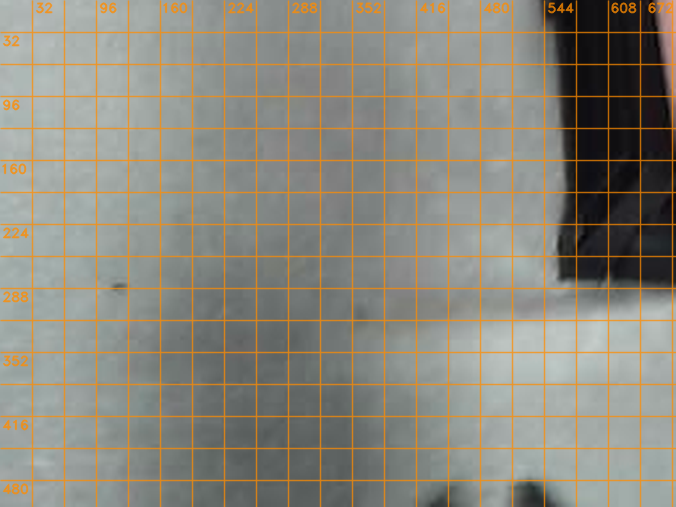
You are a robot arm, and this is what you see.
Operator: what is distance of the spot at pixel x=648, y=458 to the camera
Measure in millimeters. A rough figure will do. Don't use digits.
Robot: Three hundred seventy millimetres
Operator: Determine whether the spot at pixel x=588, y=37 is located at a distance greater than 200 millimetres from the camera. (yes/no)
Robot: Yes
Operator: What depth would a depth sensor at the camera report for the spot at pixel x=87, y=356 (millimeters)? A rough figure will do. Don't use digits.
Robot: Three hundred sixty-two millimetres
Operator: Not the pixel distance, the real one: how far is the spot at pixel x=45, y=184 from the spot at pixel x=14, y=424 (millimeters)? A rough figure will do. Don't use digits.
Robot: Seventy-six millimetres
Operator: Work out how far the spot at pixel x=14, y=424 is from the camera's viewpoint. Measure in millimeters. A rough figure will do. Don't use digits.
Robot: Three hundred fifty-two millimetres
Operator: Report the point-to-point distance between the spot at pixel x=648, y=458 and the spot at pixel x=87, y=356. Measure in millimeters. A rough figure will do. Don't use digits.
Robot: One hundred seventy-five millimetres
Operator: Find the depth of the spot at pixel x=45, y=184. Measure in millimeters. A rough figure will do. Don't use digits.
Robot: Three hundred eighty-three millimetres
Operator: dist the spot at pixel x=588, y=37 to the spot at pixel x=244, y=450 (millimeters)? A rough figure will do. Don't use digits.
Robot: One hundred seventy-eight millimetres
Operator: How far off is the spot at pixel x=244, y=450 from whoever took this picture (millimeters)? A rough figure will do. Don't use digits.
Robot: Three hundred fifty-six millimetres
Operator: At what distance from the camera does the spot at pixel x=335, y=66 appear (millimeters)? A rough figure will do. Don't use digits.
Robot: Four hundred fifteen millimetres
